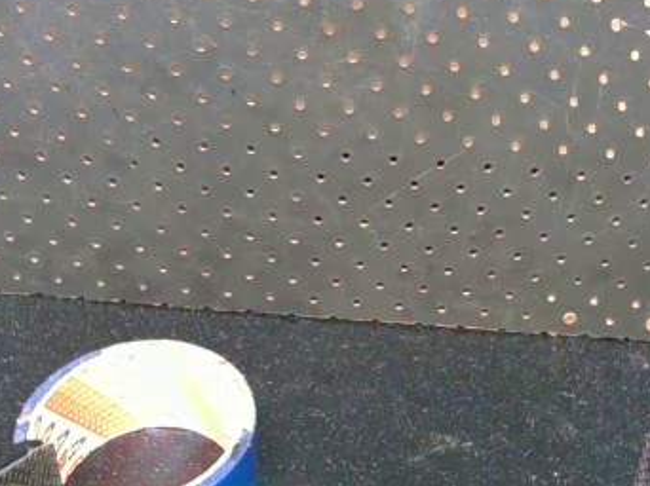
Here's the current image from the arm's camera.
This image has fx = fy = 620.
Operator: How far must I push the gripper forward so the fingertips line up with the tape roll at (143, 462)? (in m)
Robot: 0.127 m or so.
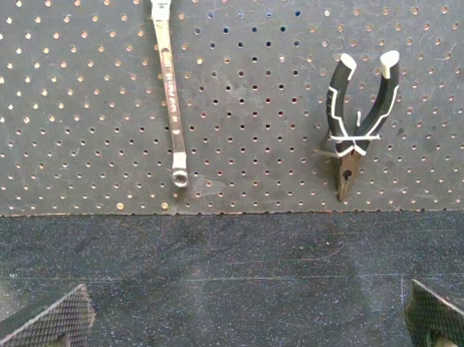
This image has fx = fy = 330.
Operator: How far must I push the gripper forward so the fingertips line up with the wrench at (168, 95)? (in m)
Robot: 0.234 m or so.
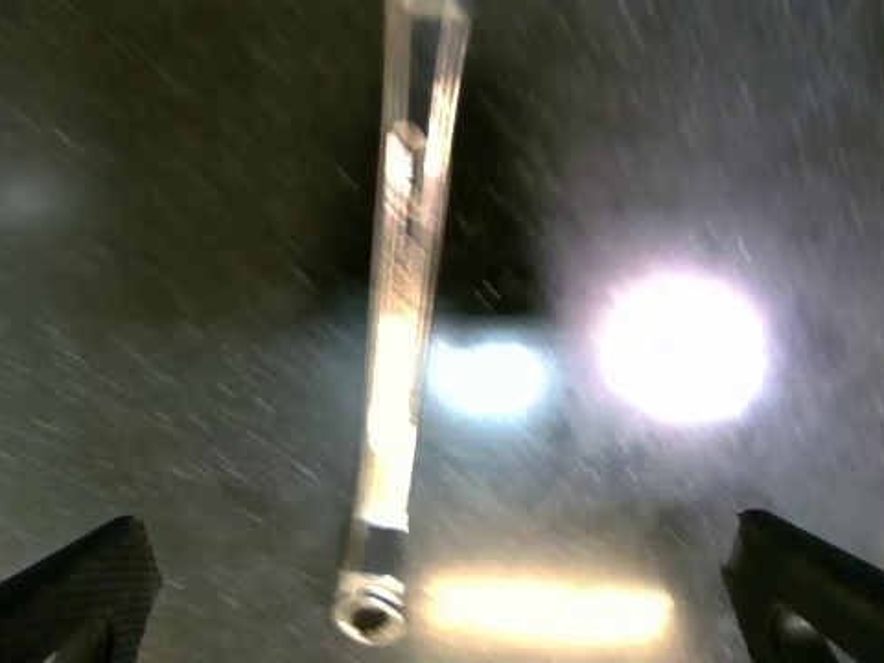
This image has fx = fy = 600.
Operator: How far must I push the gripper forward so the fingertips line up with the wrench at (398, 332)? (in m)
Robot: 0.063 m or so.
